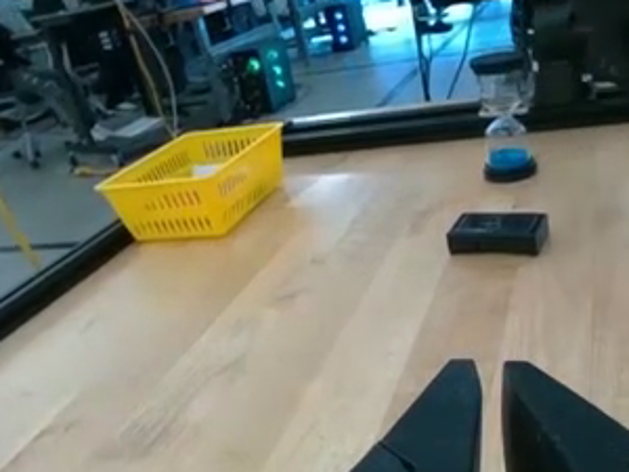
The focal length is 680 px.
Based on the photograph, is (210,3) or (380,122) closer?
(380,122)

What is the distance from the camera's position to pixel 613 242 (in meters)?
0.41

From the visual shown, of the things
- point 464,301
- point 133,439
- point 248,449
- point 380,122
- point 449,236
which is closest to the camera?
point 248,449

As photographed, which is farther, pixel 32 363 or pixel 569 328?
pixel 32 363

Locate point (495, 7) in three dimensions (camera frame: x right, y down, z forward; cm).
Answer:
(28.3, -35.6, 103.8)

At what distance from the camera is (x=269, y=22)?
426.1 centimetres

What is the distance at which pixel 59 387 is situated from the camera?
0.42 meters

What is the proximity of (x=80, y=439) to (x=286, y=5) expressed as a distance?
169.16 inches

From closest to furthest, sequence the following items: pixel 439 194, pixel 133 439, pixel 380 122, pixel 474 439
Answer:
pixel 474 439 → pixel 133 439 → pixel 439 194 → pixel 380 122

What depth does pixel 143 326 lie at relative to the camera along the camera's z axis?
46.3 centimetres

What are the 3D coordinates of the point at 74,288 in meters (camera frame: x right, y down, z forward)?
(-0.182, 0.041, 0.558)

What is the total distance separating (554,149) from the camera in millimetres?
591

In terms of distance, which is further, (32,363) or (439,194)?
(439,194)

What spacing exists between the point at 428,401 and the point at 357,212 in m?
0.48

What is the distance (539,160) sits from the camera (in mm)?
571

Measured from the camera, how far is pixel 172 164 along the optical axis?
0.69m

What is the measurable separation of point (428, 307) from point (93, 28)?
12.991 ft

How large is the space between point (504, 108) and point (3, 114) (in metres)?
4.29

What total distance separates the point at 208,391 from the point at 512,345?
16.3 cm

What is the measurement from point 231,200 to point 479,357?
0.31 metres

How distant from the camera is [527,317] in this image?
0.35m

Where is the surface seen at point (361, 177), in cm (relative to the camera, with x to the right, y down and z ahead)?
(4.6, -5.5, 64.0)

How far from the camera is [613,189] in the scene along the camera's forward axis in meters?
0.48
